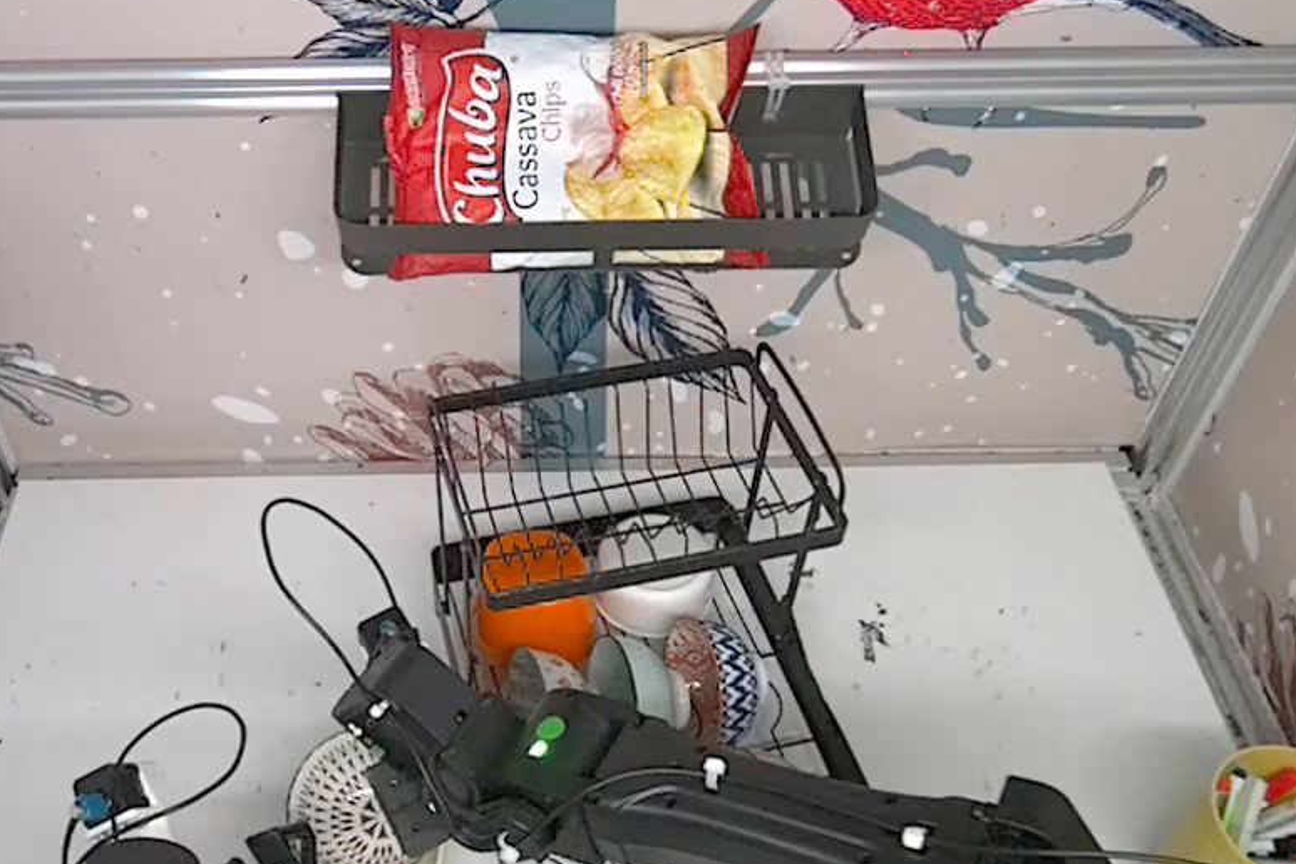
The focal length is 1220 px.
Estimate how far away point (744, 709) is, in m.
0.940
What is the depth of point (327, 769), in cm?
88.7
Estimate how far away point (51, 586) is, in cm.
114.6
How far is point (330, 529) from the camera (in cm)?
69.5
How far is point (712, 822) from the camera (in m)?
0.558
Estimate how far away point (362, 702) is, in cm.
64.4
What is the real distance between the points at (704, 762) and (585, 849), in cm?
8.0
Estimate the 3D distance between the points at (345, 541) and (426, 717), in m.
0.123
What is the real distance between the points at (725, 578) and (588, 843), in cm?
54.2
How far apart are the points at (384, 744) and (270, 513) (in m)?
0.139
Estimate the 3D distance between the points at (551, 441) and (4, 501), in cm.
57.0
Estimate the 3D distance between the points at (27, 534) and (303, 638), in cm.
69.5
